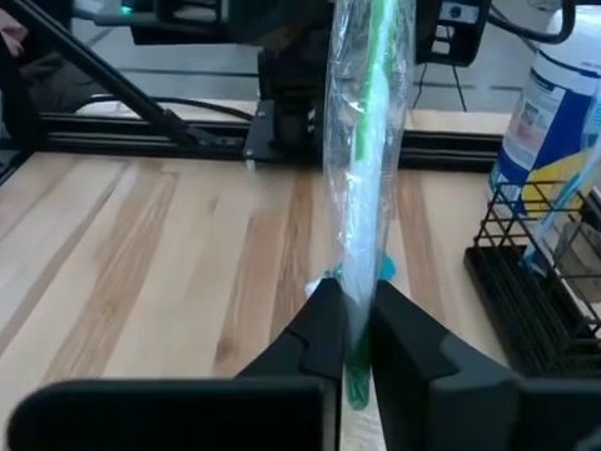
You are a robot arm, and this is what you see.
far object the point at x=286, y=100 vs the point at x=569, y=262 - the point at x=286, y=100
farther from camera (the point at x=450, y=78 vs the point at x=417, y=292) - the point at x=450, y=78
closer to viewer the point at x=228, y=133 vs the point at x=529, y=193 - the point at x=529, y=193
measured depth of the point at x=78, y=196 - 50.7 cm
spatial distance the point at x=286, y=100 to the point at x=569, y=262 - 35.8 cm
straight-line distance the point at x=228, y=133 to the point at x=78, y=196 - 21.2 cm
